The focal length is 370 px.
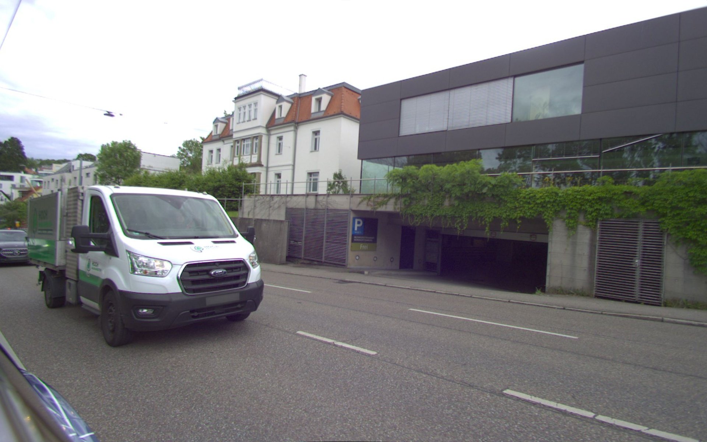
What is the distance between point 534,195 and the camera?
11331mm

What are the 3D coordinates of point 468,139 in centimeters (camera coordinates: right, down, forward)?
(597, -383, 1814)

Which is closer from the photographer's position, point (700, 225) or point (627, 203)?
point (700, 225)

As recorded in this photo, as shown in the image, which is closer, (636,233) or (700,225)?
(700,225)

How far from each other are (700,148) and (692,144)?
0.99 feet

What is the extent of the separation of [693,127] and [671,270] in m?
6.70

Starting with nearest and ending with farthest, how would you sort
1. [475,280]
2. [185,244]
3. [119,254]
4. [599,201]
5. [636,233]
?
1. [119,254]
2. [185,244]
3. [599,201]
4. [636,233]
5. [475,280]

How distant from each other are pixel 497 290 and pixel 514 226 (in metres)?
2.56

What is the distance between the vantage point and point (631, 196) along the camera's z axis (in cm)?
985

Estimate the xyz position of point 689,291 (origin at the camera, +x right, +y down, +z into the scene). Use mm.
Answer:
(8452, 1715, 9102)

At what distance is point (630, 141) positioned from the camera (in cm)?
1437

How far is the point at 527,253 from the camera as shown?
3443cm

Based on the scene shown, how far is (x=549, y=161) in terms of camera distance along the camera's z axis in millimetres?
17486

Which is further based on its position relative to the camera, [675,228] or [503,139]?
[503,139]

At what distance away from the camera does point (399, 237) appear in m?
18.8

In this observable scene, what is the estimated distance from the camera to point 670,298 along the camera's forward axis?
9.28 meters

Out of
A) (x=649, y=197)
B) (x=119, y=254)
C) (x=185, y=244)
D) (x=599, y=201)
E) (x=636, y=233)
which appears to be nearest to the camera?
(x=119, y=254)

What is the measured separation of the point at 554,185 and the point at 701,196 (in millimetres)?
3622

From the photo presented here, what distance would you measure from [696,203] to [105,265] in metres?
12.7

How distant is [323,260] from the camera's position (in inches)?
684

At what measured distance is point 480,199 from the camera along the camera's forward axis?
12674mm

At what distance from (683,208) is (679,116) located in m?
6.15

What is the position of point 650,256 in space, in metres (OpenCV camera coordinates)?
(7.90, 0.93, 9.58)
